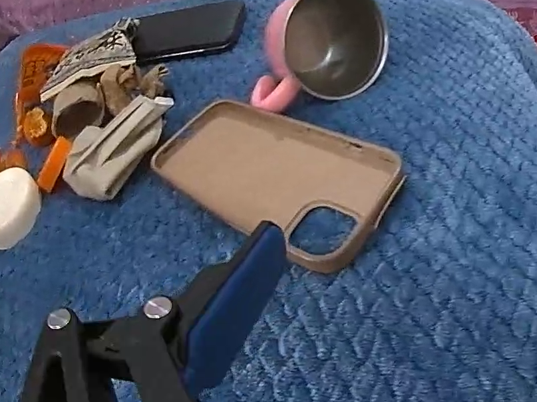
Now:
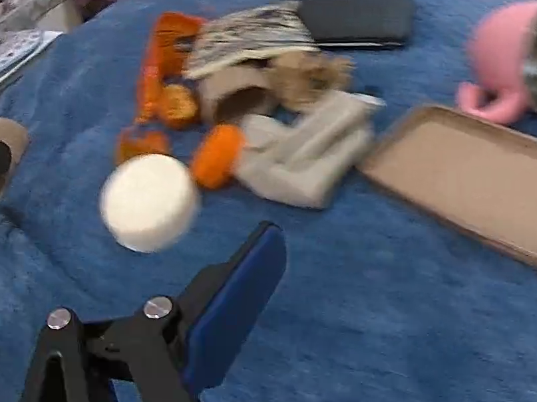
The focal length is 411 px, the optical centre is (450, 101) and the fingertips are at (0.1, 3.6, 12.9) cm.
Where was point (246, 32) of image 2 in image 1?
[87, 53]
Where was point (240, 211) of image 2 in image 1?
[65, 209]
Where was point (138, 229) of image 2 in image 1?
out of view
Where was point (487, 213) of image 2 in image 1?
[244, 198]
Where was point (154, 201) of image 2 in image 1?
[7, 205]
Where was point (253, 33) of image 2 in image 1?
[91, 54]
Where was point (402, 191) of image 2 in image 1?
[177, 181]
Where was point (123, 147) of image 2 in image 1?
out of view
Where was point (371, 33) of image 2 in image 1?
[199, 40]
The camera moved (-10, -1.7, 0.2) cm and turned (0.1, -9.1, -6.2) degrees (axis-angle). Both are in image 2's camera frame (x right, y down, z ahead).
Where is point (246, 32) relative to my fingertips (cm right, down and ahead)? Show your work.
Match in image 1: (87, 53)
Lens distortion: too large to triangulate
Estimated depth ≈ 28.5 cm
Right of the camera ≈ -15.7 cm
Down from the camera ≈ -5.4 cm
From the fingertips = (right, down, depth) − fingertips = (-15.7, -5.4, 28.5) − (0.1, 3.6, 12.9) = (-15.8, -9.0, 15.6) cm
Would closing now pinch that exact spot? no
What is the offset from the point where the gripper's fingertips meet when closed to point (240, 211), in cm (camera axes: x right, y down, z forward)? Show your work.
Match in image 1: (65, 209)
Lens distortion: too large to triangulate
Estimated depth ≈ 19.4 cm
Right of the camera ≈ -11.3 cm
Down from the camera ≈ 5.9 cm
From the fingertips = (right, down, depth) − fingertips = (-11.3, 5.9, 19.4) − (0.1, 3.6, 12.9) = (-11.4, 2.3, 6.5) cm
Would closing now pinch that exact spot? no
